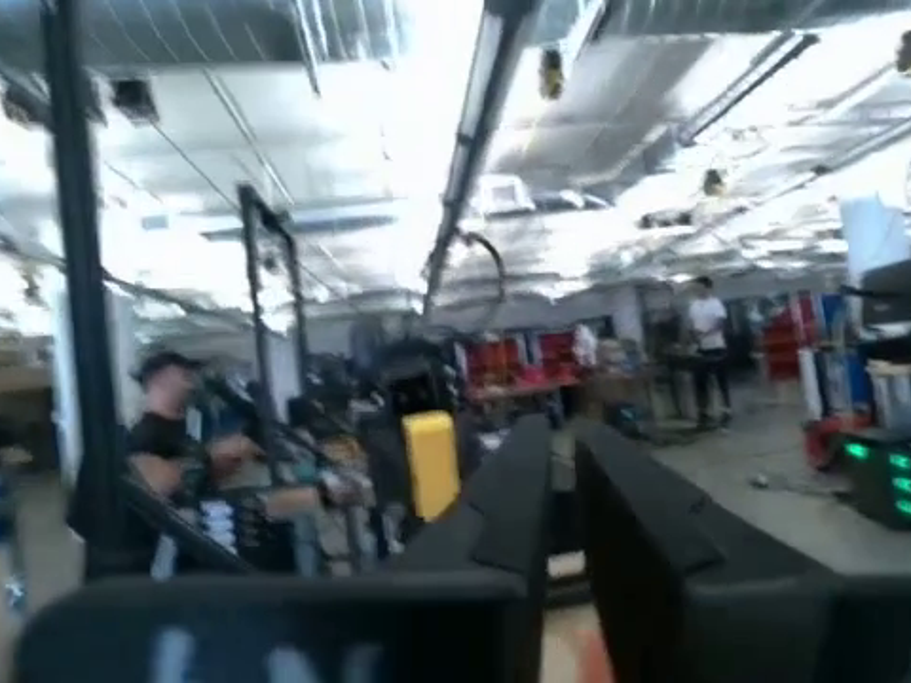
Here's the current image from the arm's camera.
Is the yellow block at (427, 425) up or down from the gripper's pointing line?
Down
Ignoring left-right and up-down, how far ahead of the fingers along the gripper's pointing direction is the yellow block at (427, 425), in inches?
~11.9 inches
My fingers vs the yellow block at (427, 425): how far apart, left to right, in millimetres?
Left: 75 millimetres
